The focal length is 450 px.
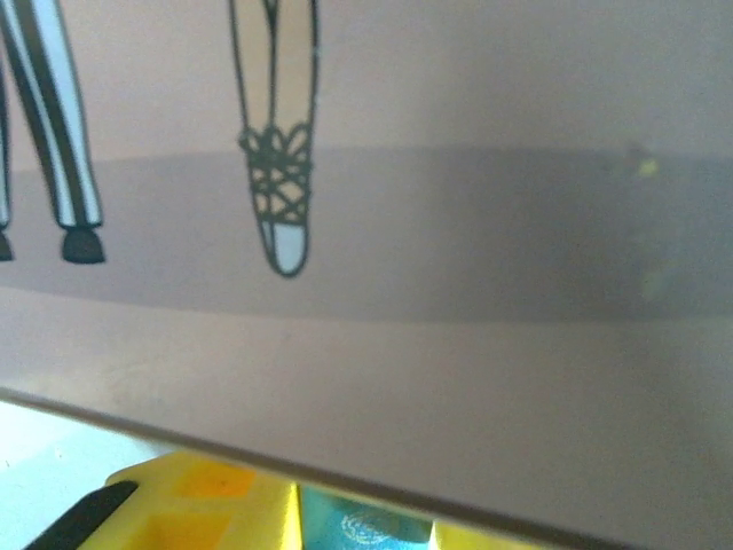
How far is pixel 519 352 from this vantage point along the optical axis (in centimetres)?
2.9

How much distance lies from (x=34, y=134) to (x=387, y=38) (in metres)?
0.037

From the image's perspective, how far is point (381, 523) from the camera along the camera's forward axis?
0.070 metres

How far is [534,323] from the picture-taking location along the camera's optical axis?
2.8cm

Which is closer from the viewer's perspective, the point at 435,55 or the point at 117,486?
the point at 435,55

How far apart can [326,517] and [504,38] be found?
0.071m

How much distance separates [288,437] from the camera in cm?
3.8

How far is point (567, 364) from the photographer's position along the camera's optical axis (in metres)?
0.028

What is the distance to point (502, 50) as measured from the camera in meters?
0.026

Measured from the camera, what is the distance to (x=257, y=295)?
0.120 ft

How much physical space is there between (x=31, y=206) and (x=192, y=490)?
4.3 cm

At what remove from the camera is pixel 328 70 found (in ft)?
0.100

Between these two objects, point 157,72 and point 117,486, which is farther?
point 117,486

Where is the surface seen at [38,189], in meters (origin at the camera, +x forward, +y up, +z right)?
(0.045, 0.009, -0.033)

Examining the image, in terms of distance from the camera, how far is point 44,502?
23.1 centimetres

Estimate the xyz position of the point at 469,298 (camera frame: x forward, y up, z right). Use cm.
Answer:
(3.0, -0.2, 0.7)

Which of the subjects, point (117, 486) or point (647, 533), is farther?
point (117, 486)

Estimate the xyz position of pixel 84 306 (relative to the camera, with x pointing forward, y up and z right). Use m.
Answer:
(0.046, -0.003, -0.029)

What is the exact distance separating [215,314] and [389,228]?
0.70 inches
